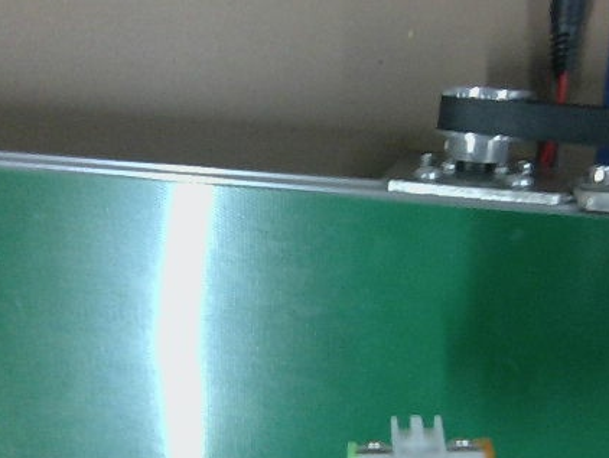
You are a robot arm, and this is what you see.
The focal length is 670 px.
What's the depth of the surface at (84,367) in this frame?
0.230 metres.
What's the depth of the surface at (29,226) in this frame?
0.223 metres.
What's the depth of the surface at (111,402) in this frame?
0.230 metres.
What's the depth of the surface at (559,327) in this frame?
0.190 metres.
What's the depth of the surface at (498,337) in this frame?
0.195 metres.
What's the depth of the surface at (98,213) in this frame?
0.216 metres.
